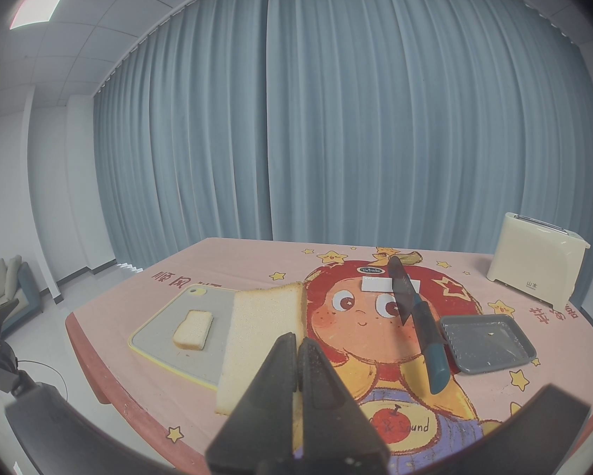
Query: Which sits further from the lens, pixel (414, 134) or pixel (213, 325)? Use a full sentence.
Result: When pixel (213, 325) and pixel (414, 134) are compared by camera distance, the farther is pixel (414, 134).
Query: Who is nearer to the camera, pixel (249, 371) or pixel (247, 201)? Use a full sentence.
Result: Measured from the camera, the closer of pixel (249, 371) and pixel (247, 201) is pixel (249, 371).
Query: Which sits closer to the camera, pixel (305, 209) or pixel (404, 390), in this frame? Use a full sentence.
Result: In this photo, of pixel (305, 209) and pixel (404, 390), the one closer to the camera is pixel (404, 390).
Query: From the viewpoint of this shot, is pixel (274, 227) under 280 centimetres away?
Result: Yes
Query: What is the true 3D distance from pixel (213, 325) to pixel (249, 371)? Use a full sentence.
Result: distance from pixel (213, 325) to pixel (249, 371) is roughly 22.6 centimetres
